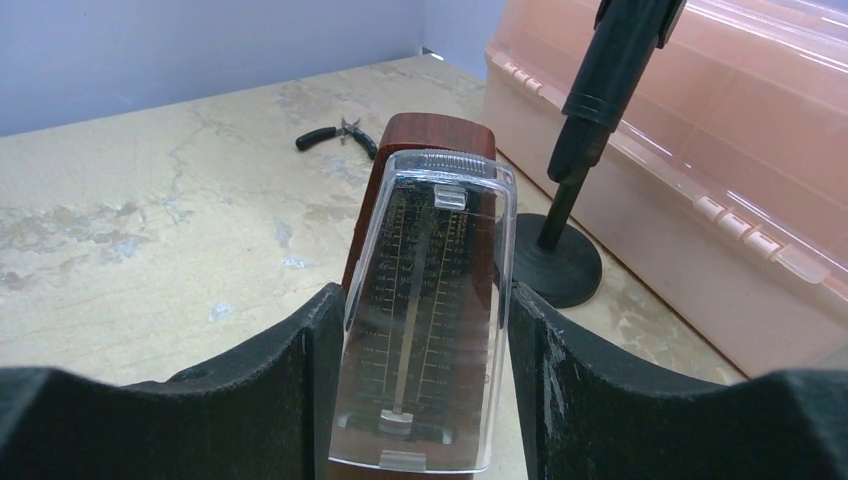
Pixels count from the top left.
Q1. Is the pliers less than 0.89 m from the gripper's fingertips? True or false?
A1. True

